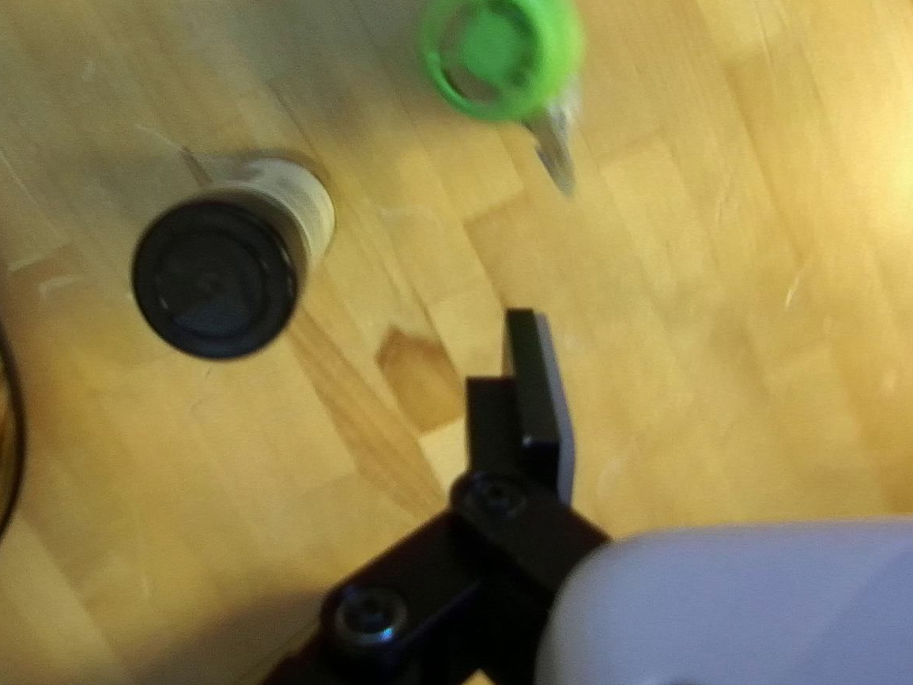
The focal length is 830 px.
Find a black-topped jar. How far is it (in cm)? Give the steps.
Position in the image: (235, 246)
Edge pixels: (197, 195), (283, 327)
Size in pixels = √((283 - 197)² + (327 - 195)²) = 158 px
Physical size ≈ 4.2 cm
Distance from the camera = focal length · physical size / size in pixels = 830 · 4.2 / 158 = 22.1 cm
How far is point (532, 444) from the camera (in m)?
0.11
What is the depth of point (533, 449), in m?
0.11
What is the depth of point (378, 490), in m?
0.36
